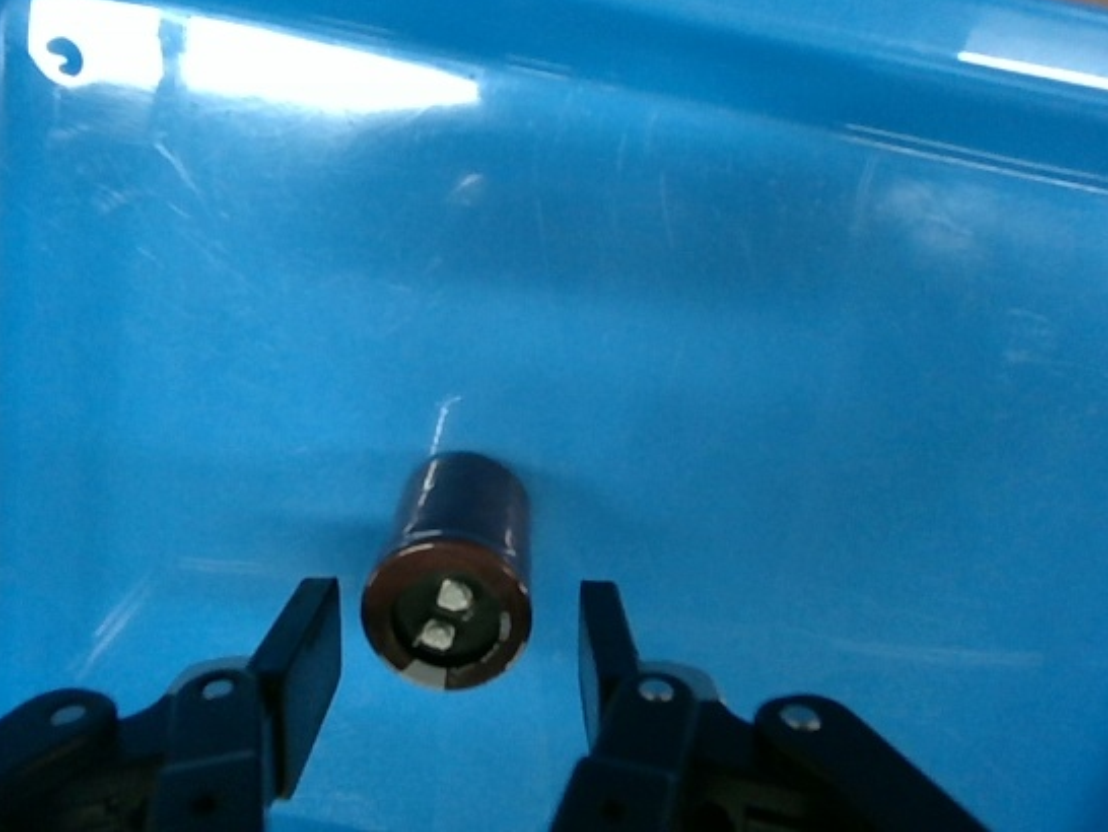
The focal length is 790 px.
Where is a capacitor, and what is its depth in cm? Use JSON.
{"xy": [459, 546], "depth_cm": 13.7}
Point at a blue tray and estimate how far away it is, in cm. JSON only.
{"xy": [764, 264], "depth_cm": 16.2}
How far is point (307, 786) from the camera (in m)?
0.20
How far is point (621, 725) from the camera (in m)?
0.11
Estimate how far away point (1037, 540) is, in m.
0.18
